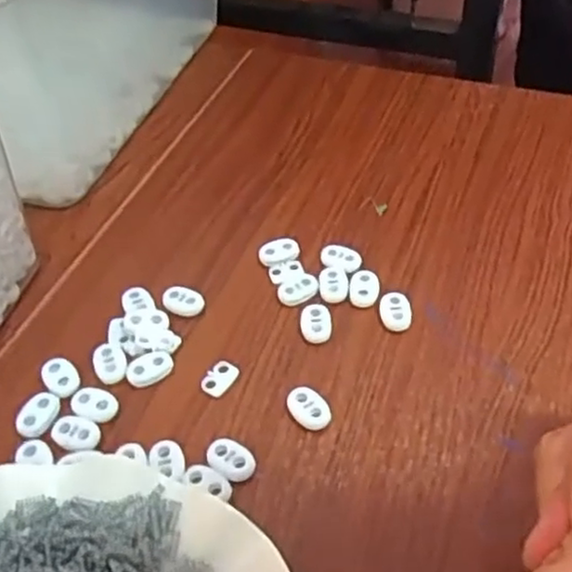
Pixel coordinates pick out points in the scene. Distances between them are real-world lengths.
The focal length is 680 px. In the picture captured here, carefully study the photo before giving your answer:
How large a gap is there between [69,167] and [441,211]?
0.765ft

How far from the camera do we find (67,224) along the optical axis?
419 millimetres

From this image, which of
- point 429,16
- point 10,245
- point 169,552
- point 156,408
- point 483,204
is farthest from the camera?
point 429,16

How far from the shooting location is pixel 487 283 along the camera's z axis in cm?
36.4

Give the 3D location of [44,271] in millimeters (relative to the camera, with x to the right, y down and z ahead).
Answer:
(-138, -8, 392)

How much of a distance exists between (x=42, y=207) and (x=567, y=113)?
1.136 ft

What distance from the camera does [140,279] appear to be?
379mm

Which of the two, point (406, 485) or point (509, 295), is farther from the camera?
point (509, 295)

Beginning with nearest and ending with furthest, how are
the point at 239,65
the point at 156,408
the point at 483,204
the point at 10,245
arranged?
the point at 156,408
the point at 10,245
the point at 483,204
the point at 239,65

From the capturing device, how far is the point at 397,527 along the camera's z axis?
277 mm

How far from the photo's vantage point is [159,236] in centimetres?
40.6

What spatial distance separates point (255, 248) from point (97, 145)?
0.471 feet

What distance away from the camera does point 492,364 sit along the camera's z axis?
12.91 inches

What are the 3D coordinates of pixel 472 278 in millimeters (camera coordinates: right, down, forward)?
(101, -4, 367)

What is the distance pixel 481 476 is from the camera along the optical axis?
0.946 feet

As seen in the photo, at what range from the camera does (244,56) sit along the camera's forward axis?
536 millimetres

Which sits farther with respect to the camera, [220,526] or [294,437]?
[294,437]

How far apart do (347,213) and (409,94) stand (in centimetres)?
12.8

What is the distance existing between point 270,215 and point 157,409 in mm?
141

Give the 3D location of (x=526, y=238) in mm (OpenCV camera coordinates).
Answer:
(137, -27, 386)

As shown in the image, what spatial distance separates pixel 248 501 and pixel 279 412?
0.046 m

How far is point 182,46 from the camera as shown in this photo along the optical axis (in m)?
0.536

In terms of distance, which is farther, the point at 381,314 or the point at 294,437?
the point at 381,314
